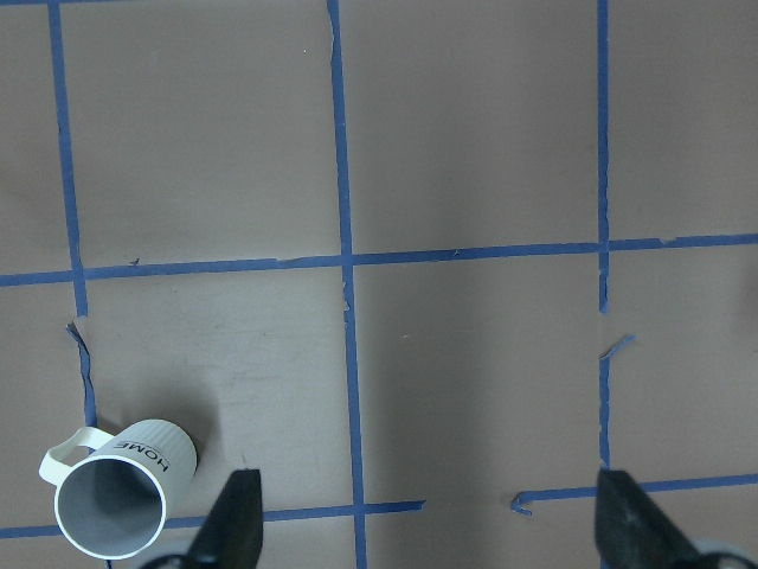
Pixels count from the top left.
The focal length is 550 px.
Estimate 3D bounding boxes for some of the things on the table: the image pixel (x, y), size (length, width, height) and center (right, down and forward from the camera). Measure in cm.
- white mug: [116, 502], [10.4, 9.0, 9.6], [-20.9, 15.7, 46.0] cm

